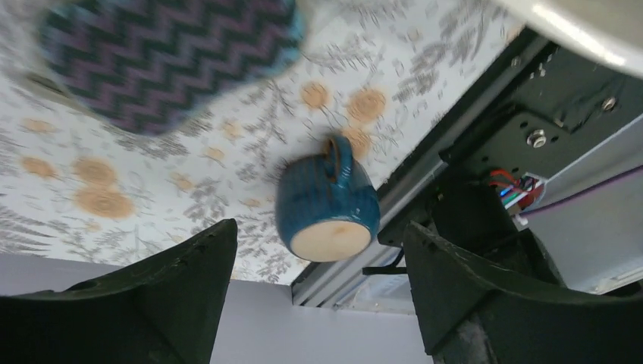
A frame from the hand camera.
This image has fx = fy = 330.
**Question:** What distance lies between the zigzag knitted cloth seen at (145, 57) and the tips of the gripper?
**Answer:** 131 mm

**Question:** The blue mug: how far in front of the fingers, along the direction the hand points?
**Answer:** 58 mm

